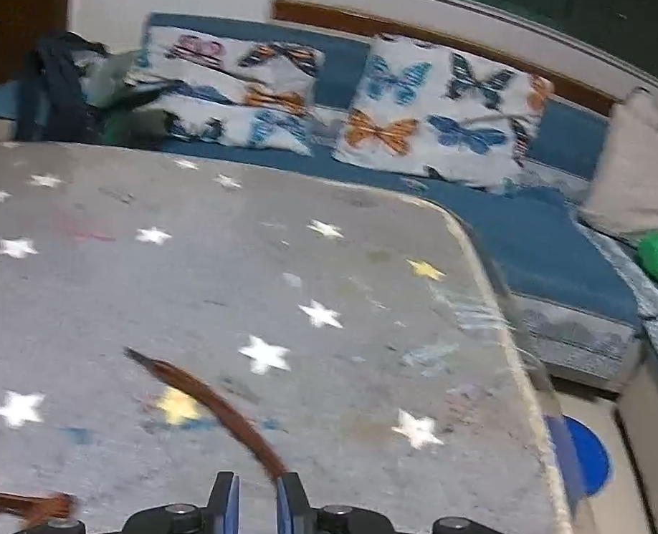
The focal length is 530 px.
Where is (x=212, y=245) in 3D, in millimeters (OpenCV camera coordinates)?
(-84, -17, 381)

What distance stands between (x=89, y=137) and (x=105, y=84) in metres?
0.162

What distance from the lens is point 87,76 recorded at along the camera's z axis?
1189 millimetres

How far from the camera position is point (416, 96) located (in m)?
1.657

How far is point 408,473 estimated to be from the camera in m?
0.235

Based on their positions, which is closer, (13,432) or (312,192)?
(13,432)

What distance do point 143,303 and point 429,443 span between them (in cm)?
18.3

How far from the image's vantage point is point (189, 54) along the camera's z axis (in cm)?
164.6

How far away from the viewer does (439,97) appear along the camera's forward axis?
5.422ft

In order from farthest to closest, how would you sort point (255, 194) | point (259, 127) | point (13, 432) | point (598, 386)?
1. point (259, 127)
2. point (598, 386)
3. point (255, 194)
4. point (13, 432)

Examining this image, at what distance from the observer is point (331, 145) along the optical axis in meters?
1.758

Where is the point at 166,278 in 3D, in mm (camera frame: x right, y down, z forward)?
(-104, 6, 334)

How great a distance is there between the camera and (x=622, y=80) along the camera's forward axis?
2.291 metres

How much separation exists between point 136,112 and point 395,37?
0.876m

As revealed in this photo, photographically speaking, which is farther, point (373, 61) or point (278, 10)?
point (278, 10)

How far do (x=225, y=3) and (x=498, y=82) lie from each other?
1012 mm

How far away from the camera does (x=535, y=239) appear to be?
1.452m
